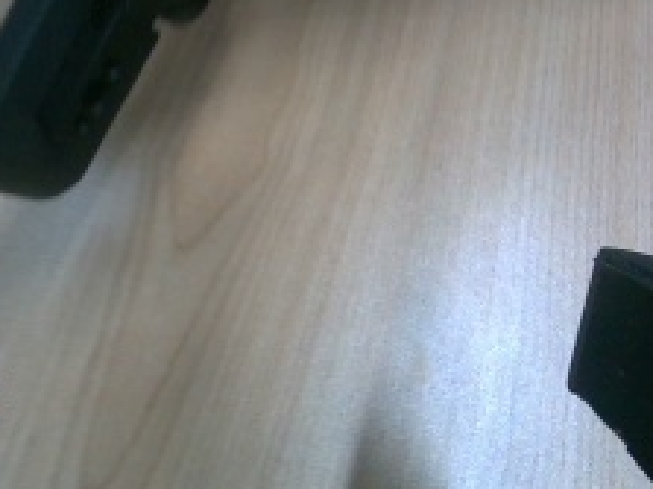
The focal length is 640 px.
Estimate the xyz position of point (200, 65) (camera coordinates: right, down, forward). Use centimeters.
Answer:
(-3.6, -5.1, 17.9)

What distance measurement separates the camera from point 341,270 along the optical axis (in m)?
0.16

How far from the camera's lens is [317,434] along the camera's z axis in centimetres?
13.7

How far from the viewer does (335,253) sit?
15.8cm

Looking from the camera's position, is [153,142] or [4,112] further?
[153,142]

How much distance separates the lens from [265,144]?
170 millimetres

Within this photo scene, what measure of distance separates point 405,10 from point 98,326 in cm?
13.2

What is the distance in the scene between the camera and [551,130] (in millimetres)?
186

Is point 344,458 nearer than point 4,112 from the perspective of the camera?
No

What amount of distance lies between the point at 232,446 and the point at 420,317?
5.3cm

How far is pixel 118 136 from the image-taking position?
164 mm

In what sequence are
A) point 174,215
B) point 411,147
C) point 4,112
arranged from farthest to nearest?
point 411,147 → point 174,215 → point 4,112

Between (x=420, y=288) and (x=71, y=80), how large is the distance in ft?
0.31

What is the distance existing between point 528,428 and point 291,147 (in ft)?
0.29

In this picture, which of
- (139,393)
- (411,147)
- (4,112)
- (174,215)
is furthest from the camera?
(411,147)

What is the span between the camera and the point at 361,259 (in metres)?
0.16

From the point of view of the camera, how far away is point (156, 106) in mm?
171

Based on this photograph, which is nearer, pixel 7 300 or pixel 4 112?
pixel 4 112

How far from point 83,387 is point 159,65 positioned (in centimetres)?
9.4

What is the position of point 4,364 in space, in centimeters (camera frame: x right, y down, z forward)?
(-7.1, 2.7, 13.1)

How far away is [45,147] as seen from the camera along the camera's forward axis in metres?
0.10

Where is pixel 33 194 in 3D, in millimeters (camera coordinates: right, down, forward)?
(-53, -9, 109)
